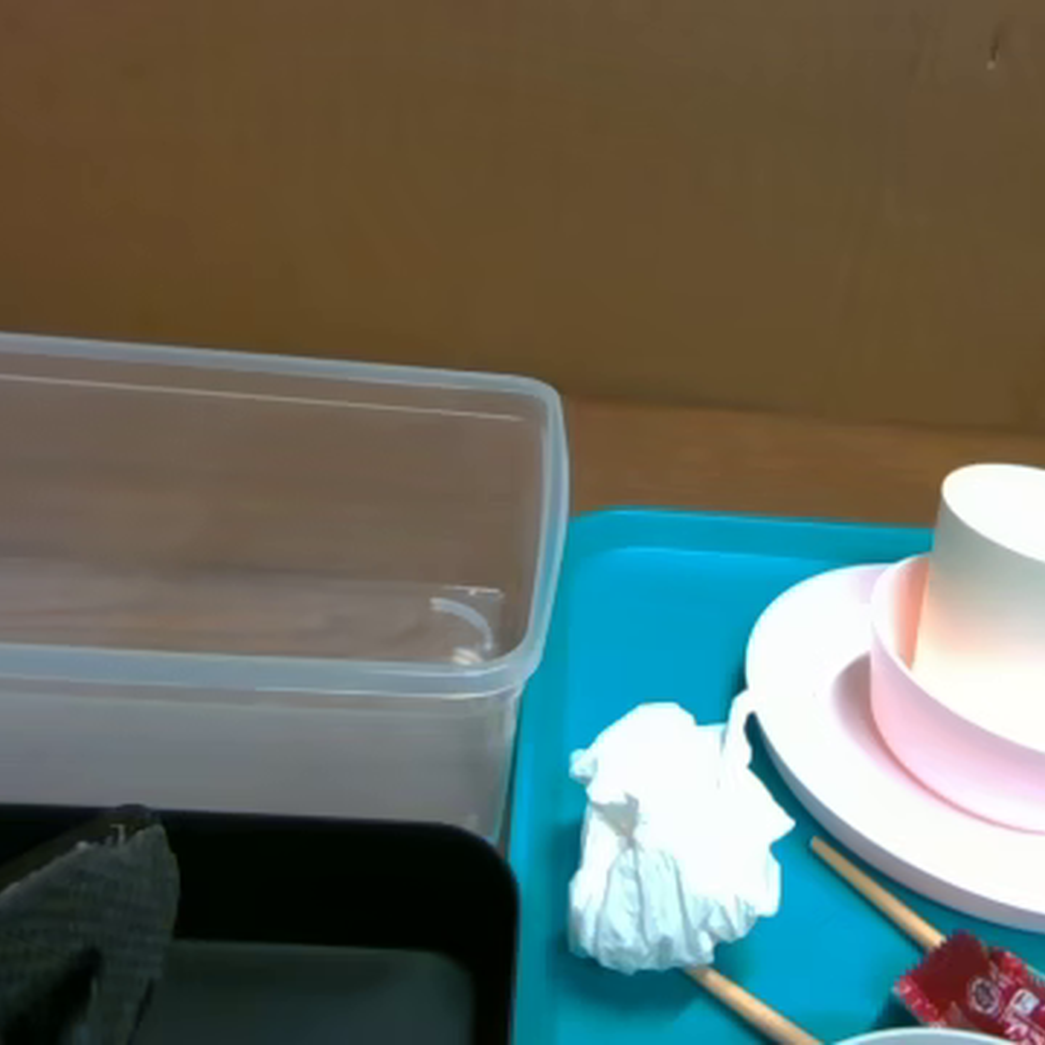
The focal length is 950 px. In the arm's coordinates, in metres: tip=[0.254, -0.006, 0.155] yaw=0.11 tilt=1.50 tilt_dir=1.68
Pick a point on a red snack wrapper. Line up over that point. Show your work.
Red snack wrapper: at (970, 988)
Where the gripper would land: below the image
Gap right in the image ≈ 0.103 m
Gap up in the image ≈ 0.082 m
Image right, in the arm's axes = (cos(yaw), sin(yaw)) = (cos(0.11), sin(0.11)) = (0.994, 0.110)
Image up, in the arm's axes = (-sin(yaw), cos(yaw)) = (-0.110, 0.994)
Move = gap right · image right + gap up · image up = 0.103 · (0.994, 0.110) + 0.082 · (-0.110, 0.994) = (0.093, 0.093) m
New position = tip + move = (0.254, -0.006) + (0.093, 0.093) = (0.347, 0.087) m
Distance to move = √(0.093² + 0.093²) = 0.132 m
Lined up before the move (within 0.02 m)? 0.132 ≥ 0.02, so no
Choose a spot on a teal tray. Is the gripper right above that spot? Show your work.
Teal tray: at (674, 576)
Where the gripper would land: below the image
Gap right in the image ≈ 0.038 m
Gap up in the image ≈ 0.306 m
Image right, in the arm's axes = (cos(yaw), sin(yaw)) = (cos(0.11), sin(0.11)) = (0.994, 0.110)
Image up, in the arm's axes = (-sin(yaw), cos(yaw)) = (-0.110, 0.994)
Move = gap right · image right + gap up · image up = 0.038 · (0.994, 0.110) + 0.306 · (-0.110, 0.994) = (0.004, 0.308) m
New position = tip + move = (0.254, -0.006) + (0.004, 0.308) = (0.258, 0.302) m
Distance to move = √(0.004² + 0.308²) = 0.308 m
Lined up (within 0.02 m)? 0.308 ≥ 0.02, so no
